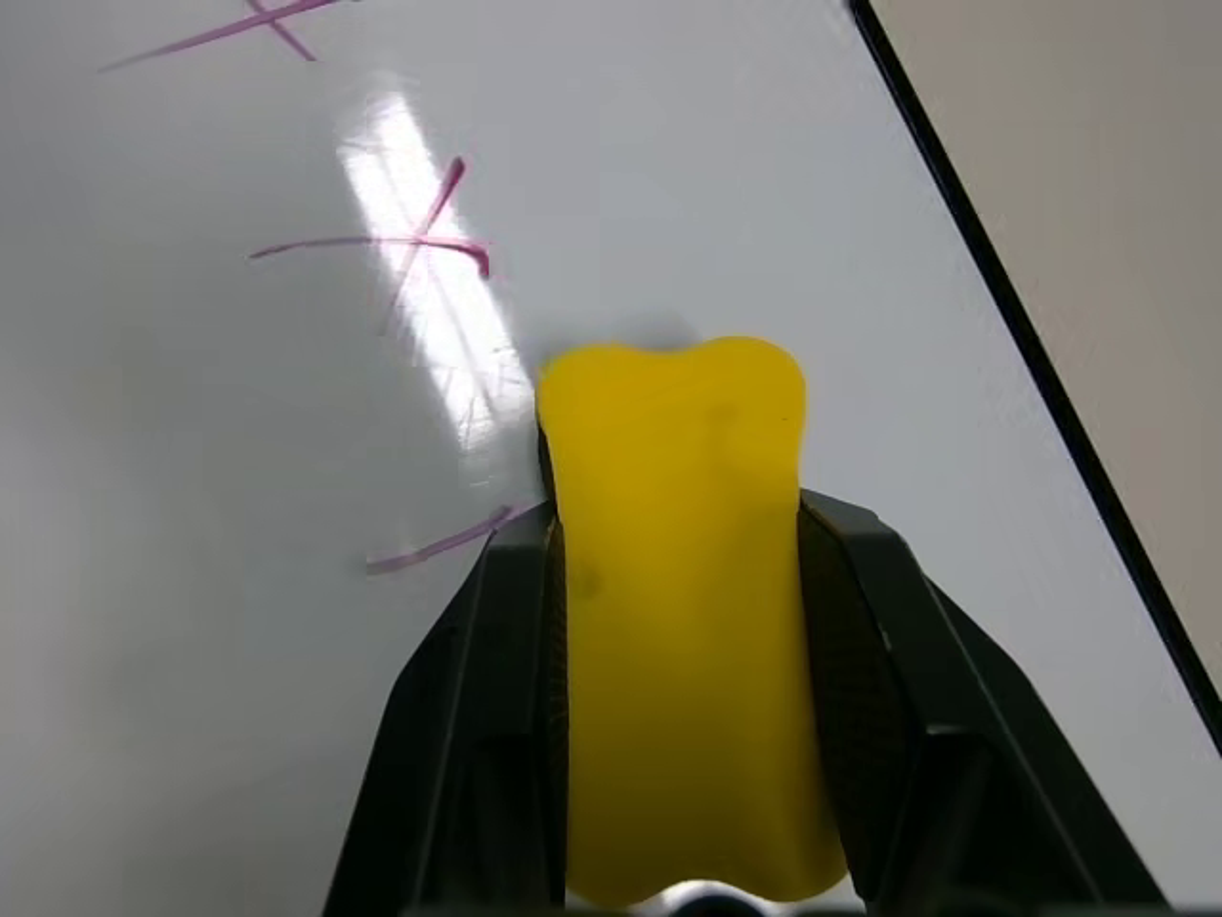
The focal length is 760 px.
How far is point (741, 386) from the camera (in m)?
0.093
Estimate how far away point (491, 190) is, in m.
0.126
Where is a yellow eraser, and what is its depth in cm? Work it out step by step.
Location: (684, 610)
Endpoints: (672, 350), (707, 878)
Apparent size = sqrt((707 - 672)^2 + (878 - 350)^2) = 529 px
Real size: about 6.0 cm
Distance = focal length * real size / apparent size = 760 * 6.0 / 529 = 8.6 cm
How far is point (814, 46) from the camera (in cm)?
13.6
